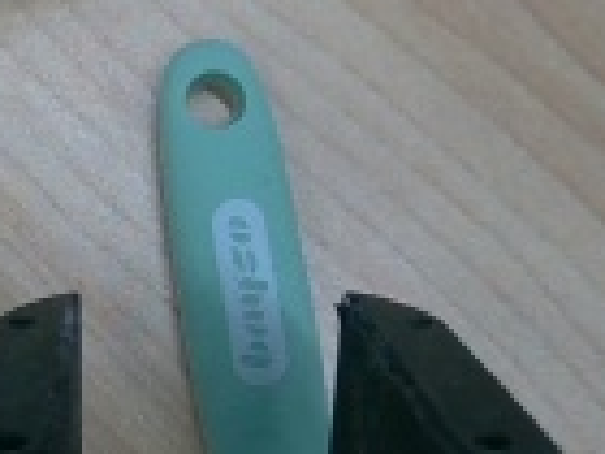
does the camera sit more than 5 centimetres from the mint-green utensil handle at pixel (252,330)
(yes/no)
yes
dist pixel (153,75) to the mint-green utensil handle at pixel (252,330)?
3.8 centimetres
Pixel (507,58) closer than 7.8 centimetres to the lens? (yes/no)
no
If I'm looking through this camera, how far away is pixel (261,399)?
12.2 centimetres
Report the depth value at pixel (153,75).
13.2 centimetres
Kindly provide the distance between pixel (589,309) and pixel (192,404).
5.8 centimetres
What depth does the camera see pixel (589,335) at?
14.1 centimetres
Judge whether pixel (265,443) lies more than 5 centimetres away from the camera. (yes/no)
yes
